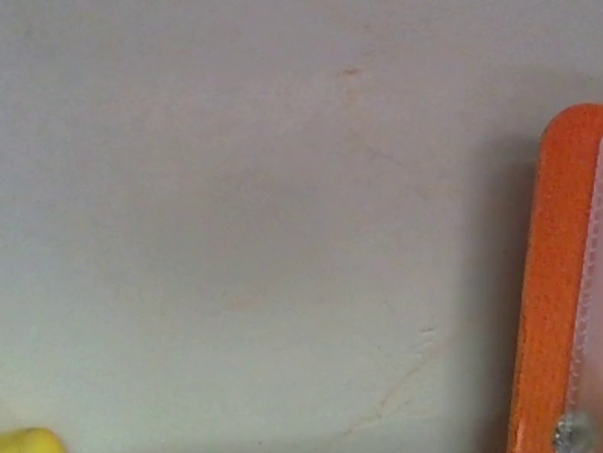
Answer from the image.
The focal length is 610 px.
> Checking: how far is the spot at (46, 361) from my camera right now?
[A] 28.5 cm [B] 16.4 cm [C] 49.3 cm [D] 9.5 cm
D
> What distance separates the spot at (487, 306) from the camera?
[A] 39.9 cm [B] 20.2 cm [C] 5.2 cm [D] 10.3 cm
D
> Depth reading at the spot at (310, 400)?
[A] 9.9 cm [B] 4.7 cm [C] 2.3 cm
A
